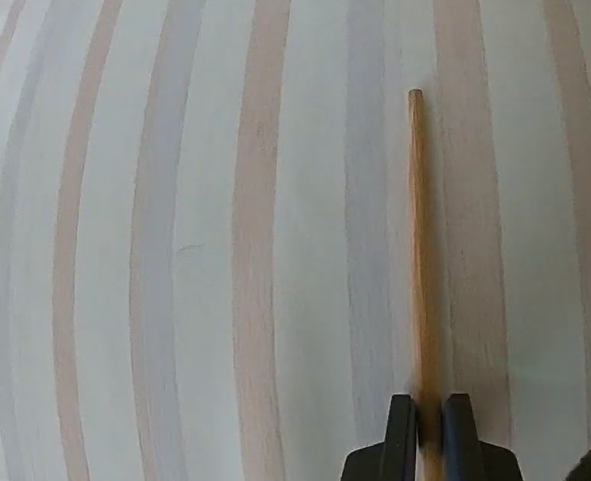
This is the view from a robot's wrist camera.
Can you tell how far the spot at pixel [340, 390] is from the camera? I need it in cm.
13.1 centimeters.
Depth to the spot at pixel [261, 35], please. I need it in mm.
158 millimeters.
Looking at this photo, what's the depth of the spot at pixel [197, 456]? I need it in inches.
5.5 inches.
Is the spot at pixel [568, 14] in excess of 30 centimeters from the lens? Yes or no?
No.
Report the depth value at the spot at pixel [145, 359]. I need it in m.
0.149 meters.
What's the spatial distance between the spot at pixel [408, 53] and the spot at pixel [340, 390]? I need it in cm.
10.7 centimeters.
